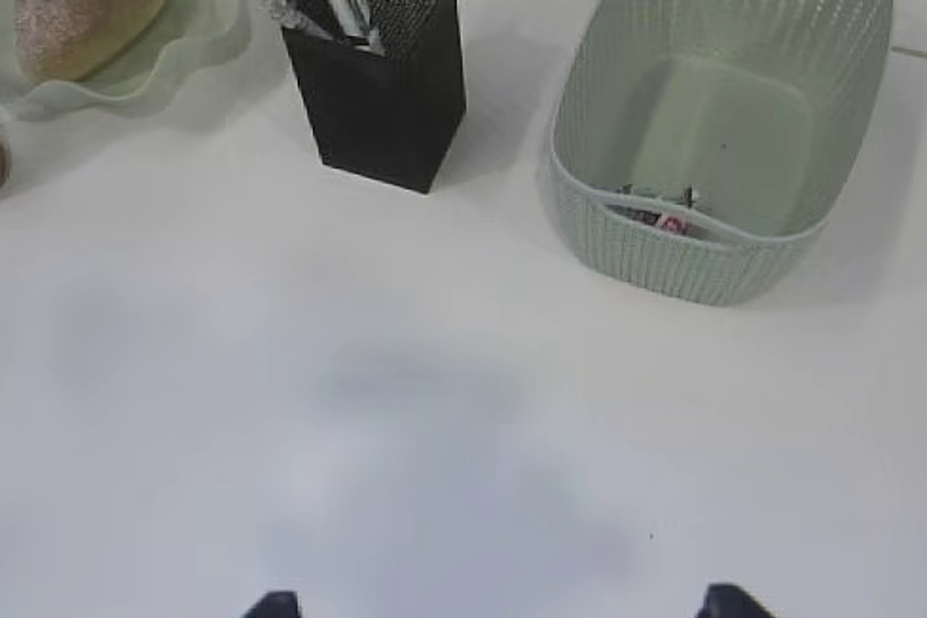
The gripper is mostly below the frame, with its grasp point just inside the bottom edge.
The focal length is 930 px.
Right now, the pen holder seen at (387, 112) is 17.5 in from the gripper tips.
